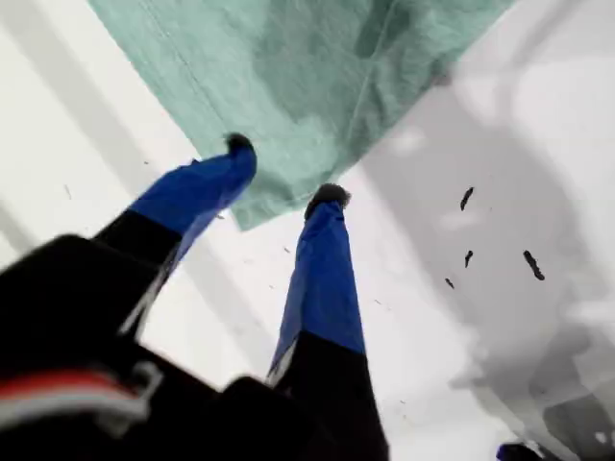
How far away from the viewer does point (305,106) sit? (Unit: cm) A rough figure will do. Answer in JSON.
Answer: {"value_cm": 20}
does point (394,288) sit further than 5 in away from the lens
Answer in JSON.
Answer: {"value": true}
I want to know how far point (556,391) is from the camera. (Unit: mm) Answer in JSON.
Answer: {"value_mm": 235}
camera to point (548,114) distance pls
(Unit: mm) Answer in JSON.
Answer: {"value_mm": 168}
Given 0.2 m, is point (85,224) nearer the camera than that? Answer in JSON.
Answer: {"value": false}
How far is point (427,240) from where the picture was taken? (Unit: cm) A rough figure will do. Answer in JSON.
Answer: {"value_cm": 22}
